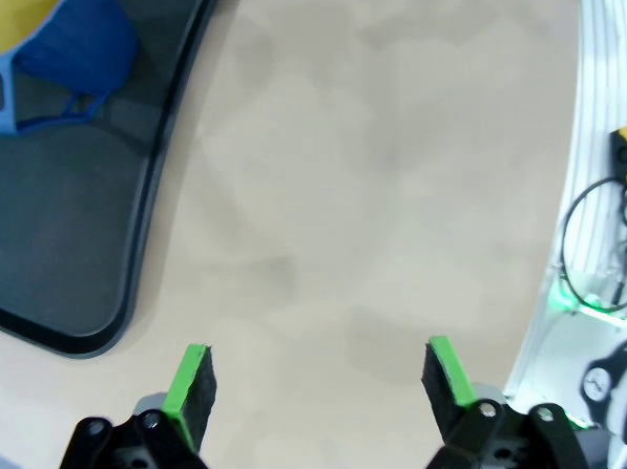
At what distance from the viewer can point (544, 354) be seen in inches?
16.60

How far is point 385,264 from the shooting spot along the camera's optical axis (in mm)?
266

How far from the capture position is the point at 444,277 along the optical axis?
0.272 m

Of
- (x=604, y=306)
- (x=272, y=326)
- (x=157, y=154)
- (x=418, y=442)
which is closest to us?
(x=157, y=154)

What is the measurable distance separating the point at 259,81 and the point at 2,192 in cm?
21.9

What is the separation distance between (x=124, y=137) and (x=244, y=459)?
0.261 m

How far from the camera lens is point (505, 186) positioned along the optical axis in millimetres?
272

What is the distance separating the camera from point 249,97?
24.6 centimetres

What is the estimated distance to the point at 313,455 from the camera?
273 mm

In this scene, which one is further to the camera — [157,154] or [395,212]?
[395,212]

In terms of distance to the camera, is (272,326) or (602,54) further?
(602,54)

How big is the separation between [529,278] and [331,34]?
0.249 metres

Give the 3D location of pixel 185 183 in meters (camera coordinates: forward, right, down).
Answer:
(0.246, -0.087, -0.035)

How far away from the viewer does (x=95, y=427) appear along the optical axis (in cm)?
8.5

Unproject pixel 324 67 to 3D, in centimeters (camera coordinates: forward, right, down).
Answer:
(24.9, 0.7, -11.7)

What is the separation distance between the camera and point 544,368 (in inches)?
16.36

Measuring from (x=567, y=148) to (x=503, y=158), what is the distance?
0.251ft

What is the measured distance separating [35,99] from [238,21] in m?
0.168

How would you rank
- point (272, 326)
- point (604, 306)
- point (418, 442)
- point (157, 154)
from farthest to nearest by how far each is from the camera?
1. point (604, 306)
2. point (418, 442)
3. point (272, 326)
4. point (157, 154)

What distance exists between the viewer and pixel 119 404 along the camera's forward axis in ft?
0.827

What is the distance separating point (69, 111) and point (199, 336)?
0.627 ft

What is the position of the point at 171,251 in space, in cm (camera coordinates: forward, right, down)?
(24.8, -9.7, 1.1)

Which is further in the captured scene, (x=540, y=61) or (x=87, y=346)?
(x=540, y=61)
